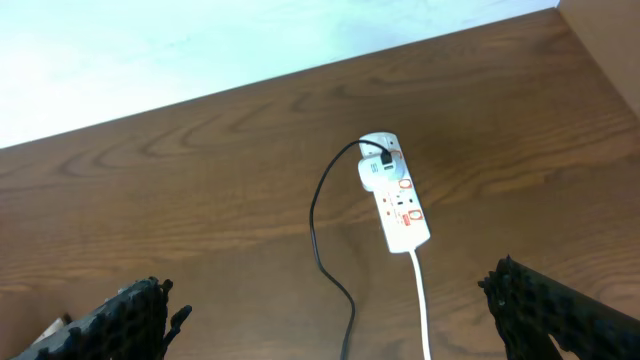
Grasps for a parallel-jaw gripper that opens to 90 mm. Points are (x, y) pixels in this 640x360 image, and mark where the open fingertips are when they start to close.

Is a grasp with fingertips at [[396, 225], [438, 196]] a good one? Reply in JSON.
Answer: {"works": false, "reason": "finger_hits_object"}

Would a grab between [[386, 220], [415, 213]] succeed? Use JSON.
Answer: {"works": false, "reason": "too_narrow"}

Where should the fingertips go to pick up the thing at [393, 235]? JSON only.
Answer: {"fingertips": [[374, 212], [422, 204]]}

